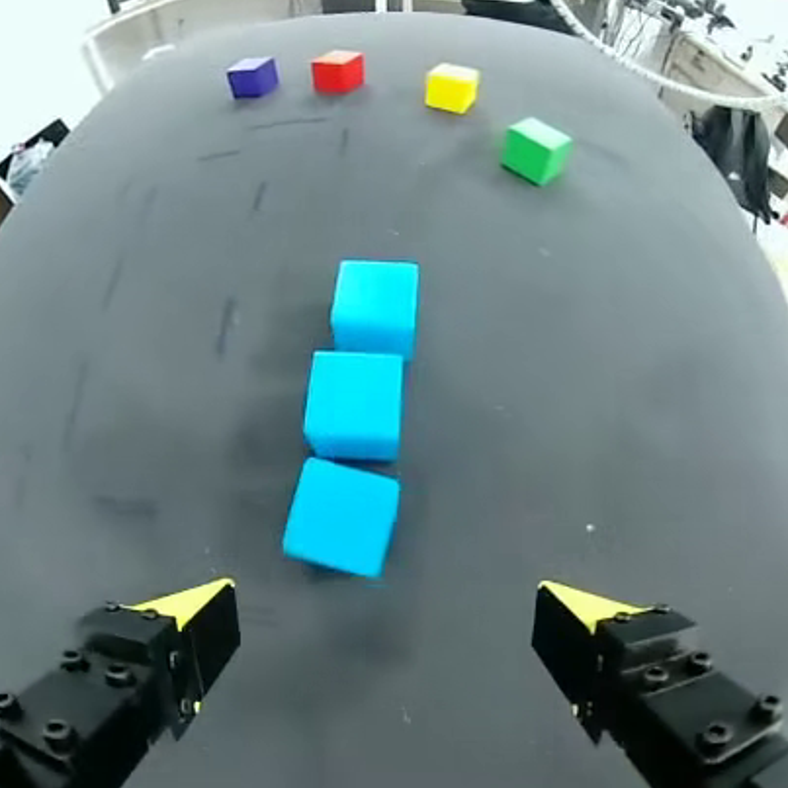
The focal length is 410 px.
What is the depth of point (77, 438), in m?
0.161
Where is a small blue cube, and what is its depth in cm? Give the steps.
Position in the image: (354, 403)
Edge pixels: (308, 404), (402, 408)
Size in pixels = √((402 - 308)² + (408 - 404)²) = 94 px
True size ≈ 3.1 cm
Distance from the camera = focal length × true size / size in pixels = 410 × 3.1 / 94 = 13.5 cm
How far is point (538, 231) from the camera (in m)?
0.192
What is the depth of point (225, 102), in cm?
24.8
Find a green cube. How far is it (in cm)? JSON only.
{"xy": [536, 149], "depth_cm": 18.2}
